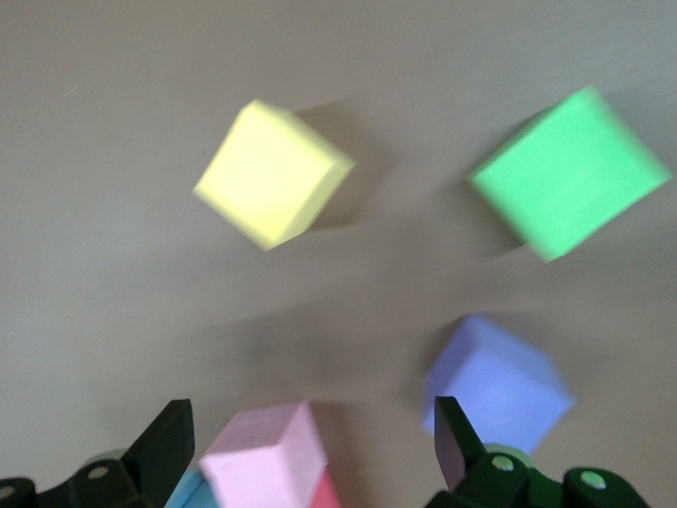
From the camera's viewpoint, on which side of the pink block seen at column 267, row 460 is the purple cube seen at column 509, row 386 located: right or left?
right
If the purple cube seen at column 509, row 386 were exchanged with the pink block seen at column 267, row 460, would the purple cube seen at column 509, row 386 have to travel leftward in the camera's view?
yes
